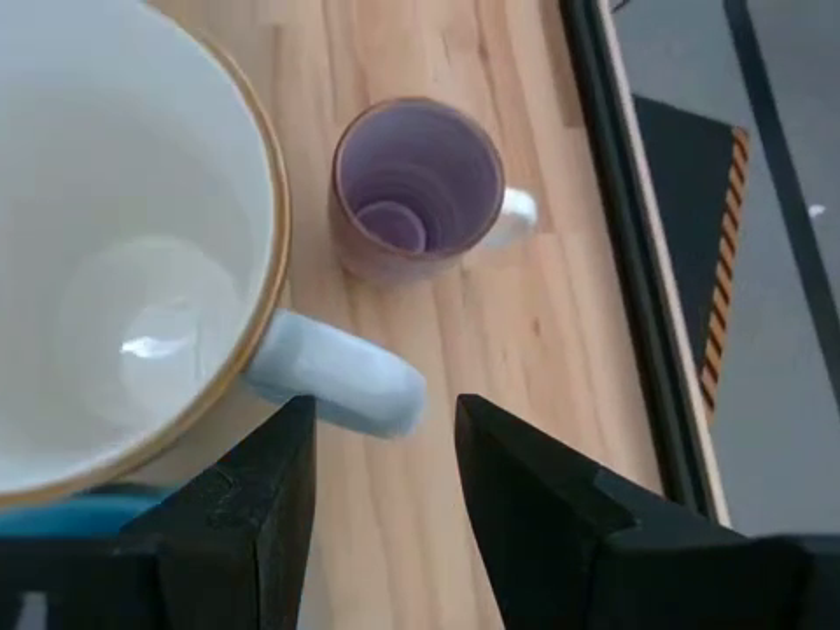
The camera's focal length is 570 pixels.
[request] Estimate how much forward motion is left before the fingertips come level with the small purple mug.
A. 10 inches
B. 3 inches
C. 6 inches
D. 2 inches
[reply] A
[request] How much further along its pointing direction must the tool tip go to reach the level of the handle at pixel (515, 221)?
A. 8 inches
B. 4 inches
[reply] A
[request] Is the gripper pointing at the small purple mug tightly enough, meaning within 1 inch?
A. Yes
B. No
[reply] B
[request] In the photo, does the handle at pixel (515, 221) appear to the left of the hand?
A. Yes
B. No
[reply] B
